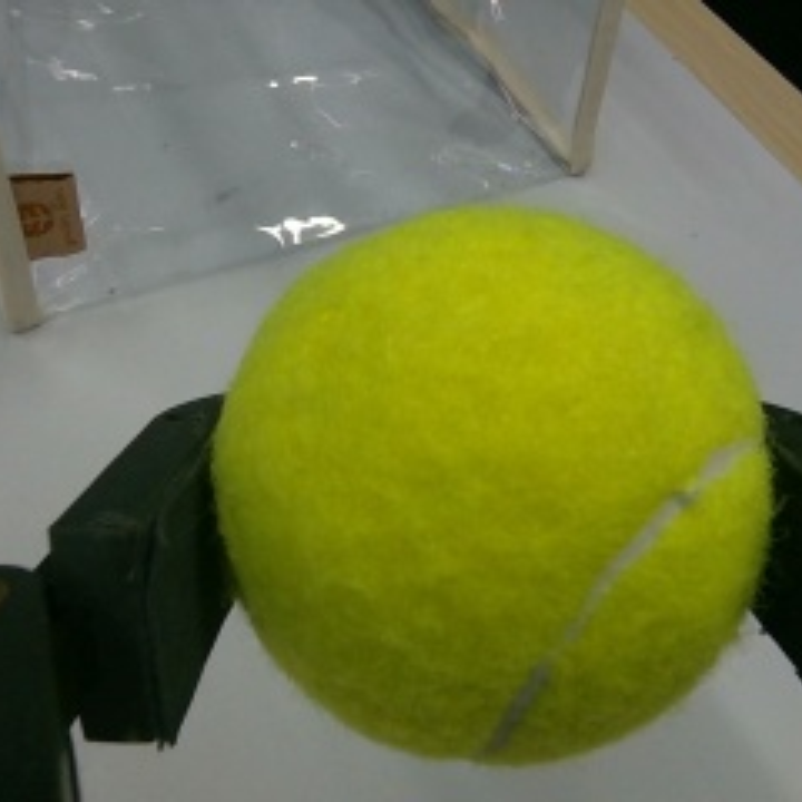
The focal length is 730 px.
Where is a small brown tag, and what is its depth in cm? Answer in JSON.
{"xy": [45, 192], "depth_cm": 20.9}
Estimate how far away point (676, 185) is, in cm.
34.5
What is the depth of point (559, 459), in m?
0.066
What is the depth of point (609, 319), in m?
0.072
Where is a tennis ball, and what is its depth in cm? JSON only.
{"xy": [492, 476], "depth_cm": 6.6}
